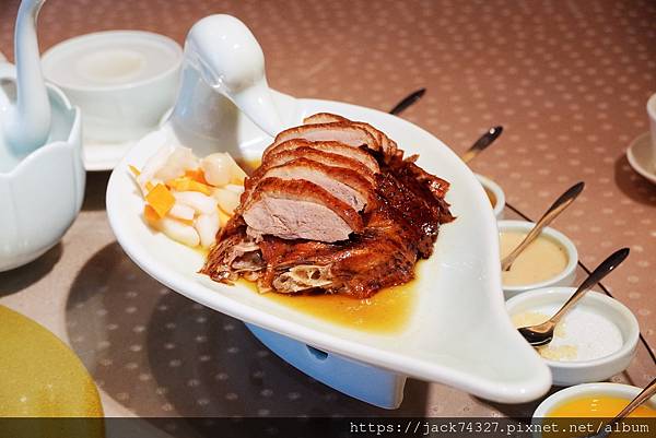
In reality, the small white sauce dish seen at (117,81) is 116 mm wide.
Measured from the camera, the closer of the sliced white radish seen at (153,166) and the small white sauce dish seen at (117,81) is the sliced white radish.
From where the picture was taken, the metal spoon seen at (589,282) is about 865 mm away.
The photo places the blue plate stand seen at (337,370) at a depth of 811 mm.
